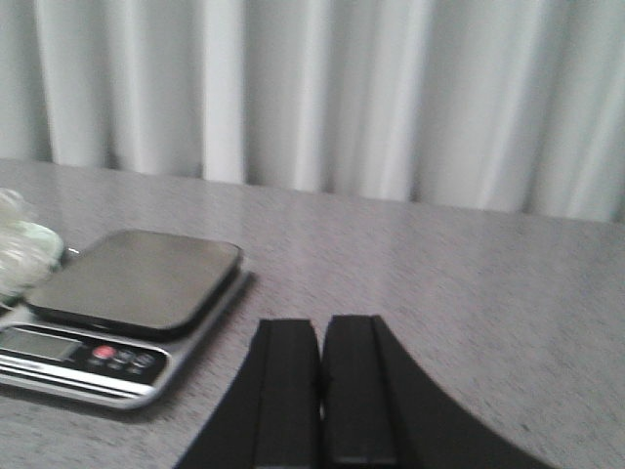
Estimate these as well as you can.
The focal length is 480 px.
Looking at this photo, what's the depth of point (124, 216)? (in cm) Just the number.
61.0
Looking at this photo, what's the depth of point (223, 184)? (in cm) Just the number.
74.0
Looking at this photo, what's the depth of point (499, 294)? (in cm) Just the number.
48.1
